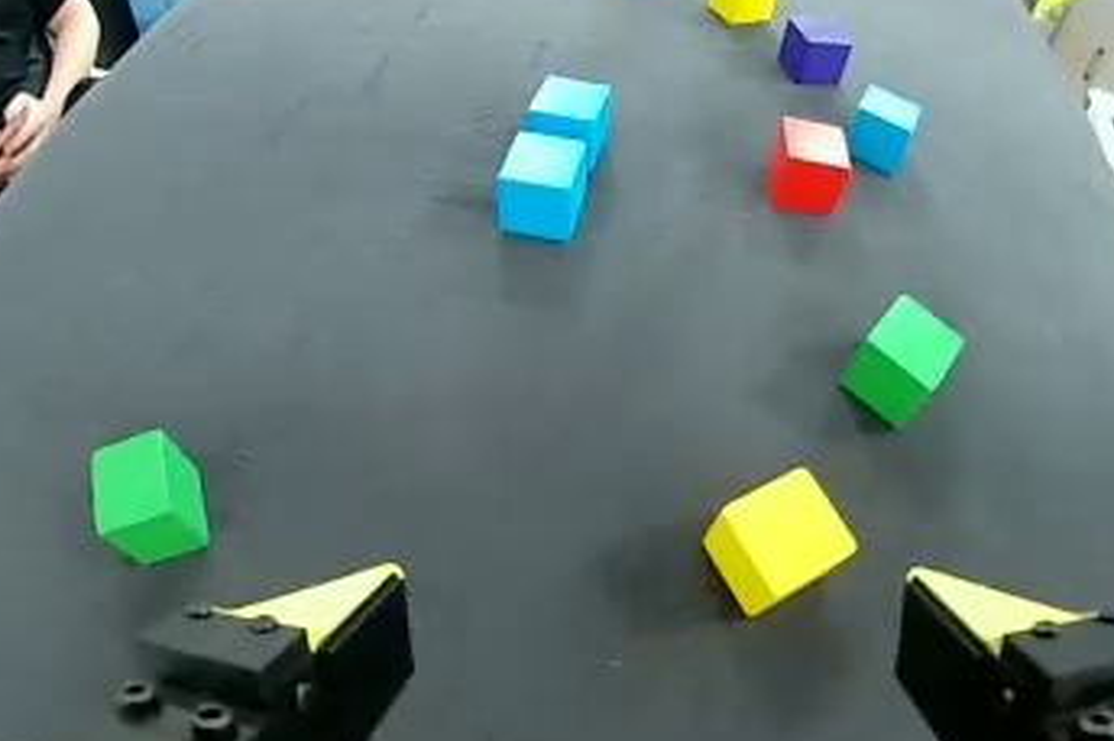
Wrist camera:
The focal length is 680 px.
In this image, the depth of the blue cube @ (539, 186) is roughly 25.4 cm.
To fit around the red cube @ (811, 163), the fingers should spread 3.6 cm.
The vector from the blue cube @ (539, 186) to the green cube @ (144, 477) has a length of 17.7 cm.
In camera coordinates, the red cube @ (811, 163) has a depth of 28.3 cm.
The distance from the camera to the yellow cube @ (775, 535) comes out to 18.3 cm.
